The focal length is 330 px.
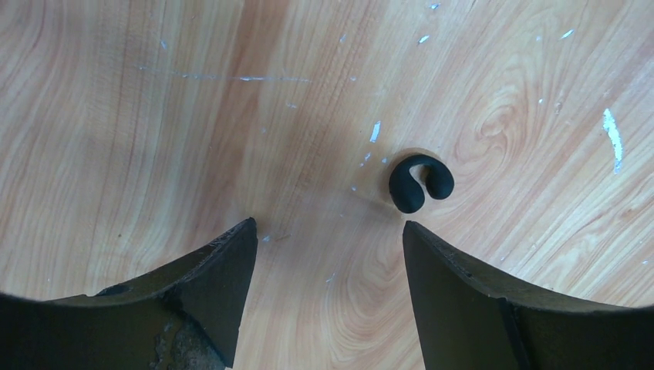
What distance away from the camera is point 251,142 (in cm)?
13.4

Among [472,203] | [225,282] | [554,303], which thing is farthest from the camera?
[472,203]

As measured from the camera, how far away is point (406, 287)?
17.7cm

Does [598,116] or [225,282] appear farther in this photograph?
[598,116]

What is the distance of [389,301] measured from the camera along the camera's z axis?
7.13 inches

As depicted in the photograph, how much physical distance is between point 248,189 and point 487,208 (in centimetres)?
11.0

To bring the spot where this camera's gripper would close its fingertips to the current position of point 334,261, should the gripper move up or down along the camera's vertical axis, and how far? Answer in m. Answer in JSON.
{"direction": "down", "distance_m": 0.019}

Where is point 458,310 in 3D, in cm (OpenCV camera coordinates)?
(3.3, 3.2, 8.7)

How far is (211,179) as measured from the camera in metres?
0.140

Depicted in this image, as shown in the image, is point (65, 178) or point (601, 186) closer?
point (65, 178)

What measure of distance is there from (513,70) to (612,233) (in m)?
0.110

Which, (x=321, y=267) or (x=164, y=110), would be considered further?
(x=321, y=267)

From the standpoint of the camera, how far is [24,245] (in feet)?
0.486

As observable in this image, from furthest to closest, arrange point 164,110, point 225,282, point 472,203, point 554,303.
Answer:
point 472,203 > point 164,110 > point 225,282 > point 554,303

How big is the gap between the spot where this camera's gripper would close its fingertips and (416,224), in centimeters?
3.8

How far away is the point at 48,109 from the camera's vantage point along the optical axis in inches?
4.80

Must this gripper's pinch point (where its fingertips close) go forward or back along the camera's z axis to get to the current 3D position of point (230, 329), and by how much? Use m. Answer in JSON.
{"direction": "back", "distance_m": 0.039}

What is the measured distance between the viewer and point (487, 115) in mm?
135

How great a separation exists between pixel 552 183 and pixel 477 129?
50 mm

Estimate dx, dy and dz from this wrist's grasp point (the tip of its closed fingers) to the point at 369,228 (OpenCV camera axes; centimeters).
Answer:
(1.9, 0.2, 0.8)

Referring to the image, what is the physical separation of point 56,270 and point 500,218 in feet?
0.699

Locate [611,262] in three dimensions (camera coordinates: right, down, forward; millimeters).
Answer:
(152, 41, 180)

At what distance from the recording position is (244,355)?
0.637ft

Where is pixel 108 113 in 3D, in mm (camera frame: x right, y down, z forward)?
(-84, -28, 124)

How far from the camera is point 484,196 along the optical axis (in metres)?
0.154
